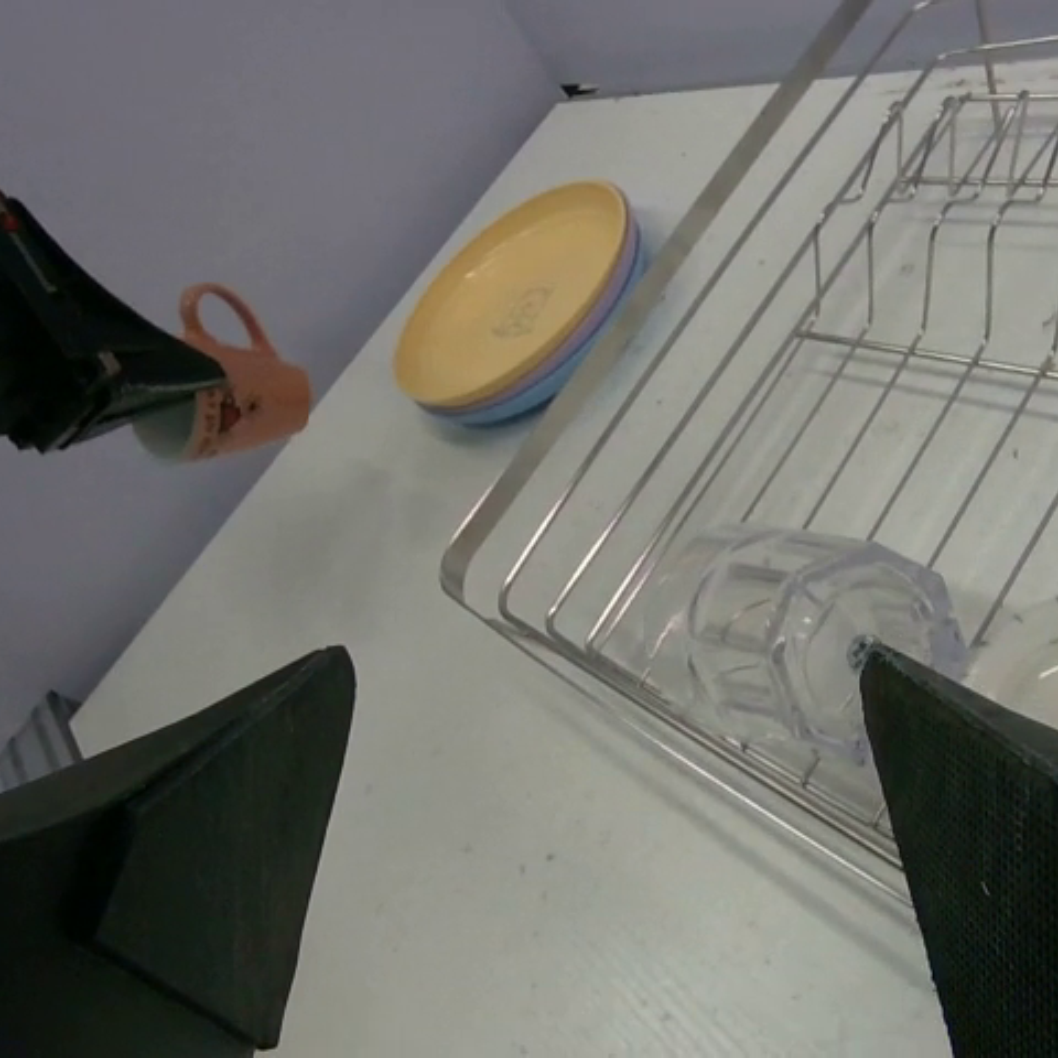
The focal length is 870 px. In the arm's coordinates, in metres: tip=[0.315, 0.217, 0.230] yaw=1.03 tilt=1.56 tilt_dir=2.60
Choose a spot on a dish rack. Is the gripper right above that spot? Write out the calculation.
Dish rack: pixel (990, 347)
Where the gripper would land: (937, 936)
Error right in the image: about 0.086 m
Error up in the image: about 0.247 m
Image right, in the arm's axes = (cos(yaw), sin(yaw)) = (cos(1.03), sin(1.03)) = (0.515, 0.857)
Image up, in the arm's axes = (-sin(yaw), cos(yaw)) = (-0.857, 0.515)
Move = error right * image right + error up * image up = 0.086 * (0.515, 0.857) + 0.247 * (-0.857, 0.515) = (-0.167, 0.201) m
New position = tip + move = (0.315, 0.217) + (-0.167, 0.201) = (0.148, 0.418) m
Length of the move = sqrt((-0.167)^2 + 0.201^2) = 0.261 m
Lined up (within 0.02 m)? 0.261 >= 0.02, so no
